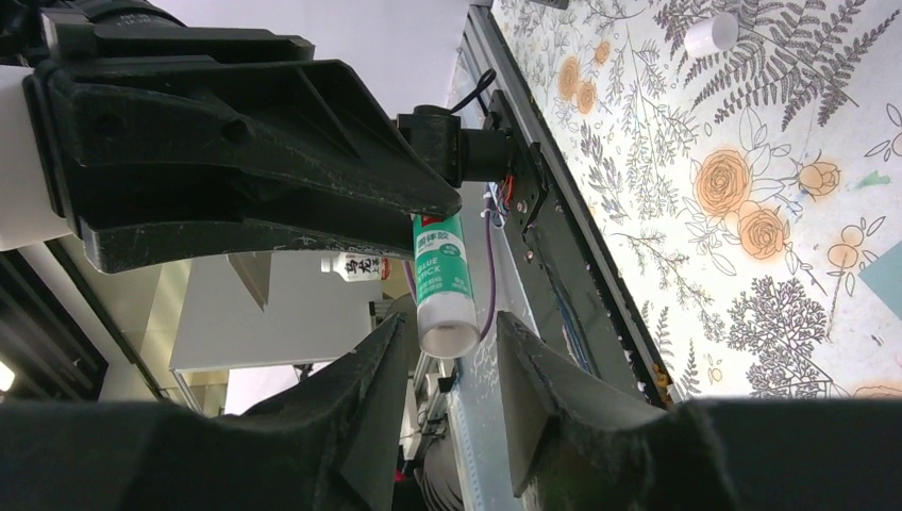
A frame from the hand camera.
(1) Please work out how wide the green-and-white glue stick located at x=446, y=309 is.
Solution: 0.018 metres
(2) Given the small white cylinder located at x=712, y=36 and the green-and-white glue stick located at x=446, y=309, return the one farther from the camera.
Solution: The small white cylinder
